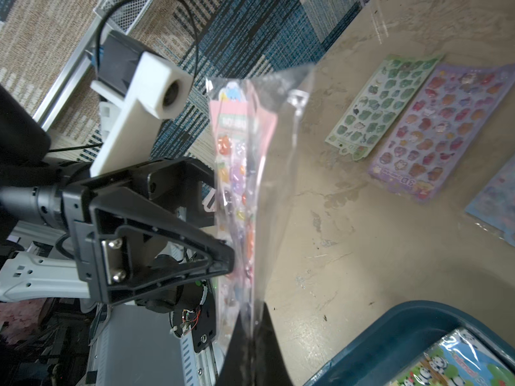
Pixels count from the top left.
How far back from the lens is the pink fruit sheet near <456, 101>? About 31.0 cm
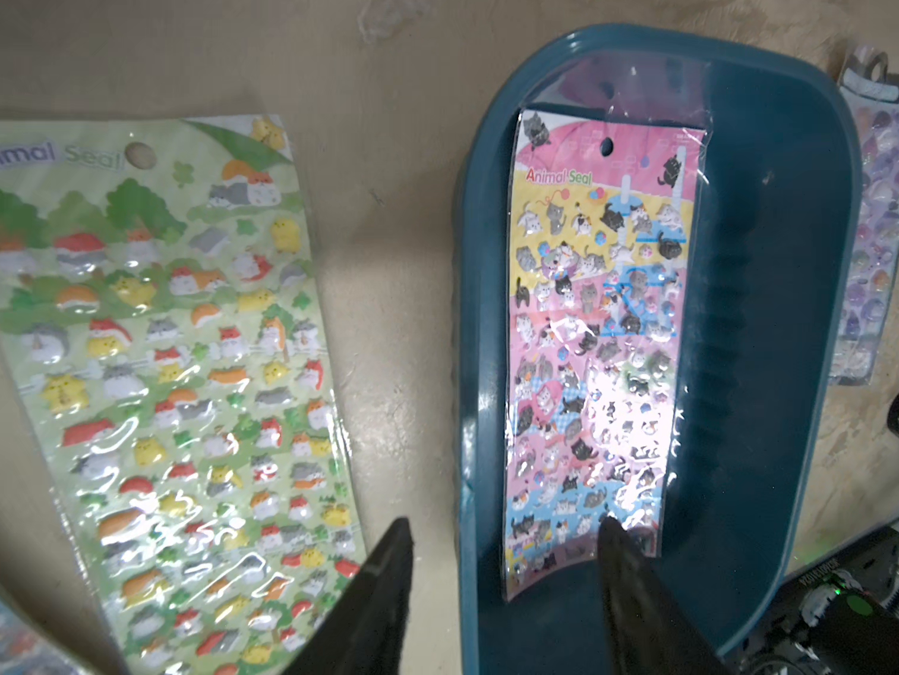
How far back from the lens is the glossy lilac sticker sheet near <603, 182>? About 18.8 cm
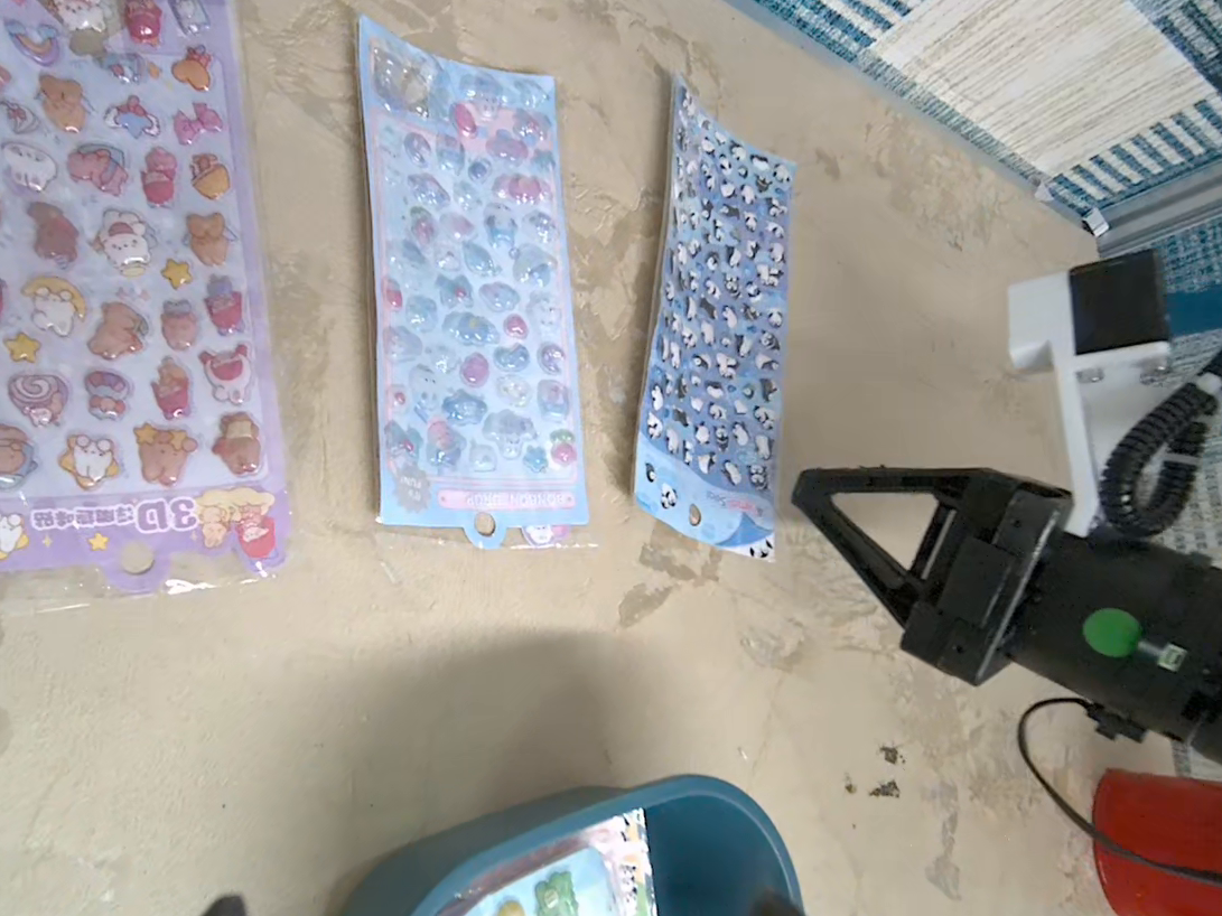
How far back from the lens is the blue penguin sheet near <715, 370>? About 36.7 cm
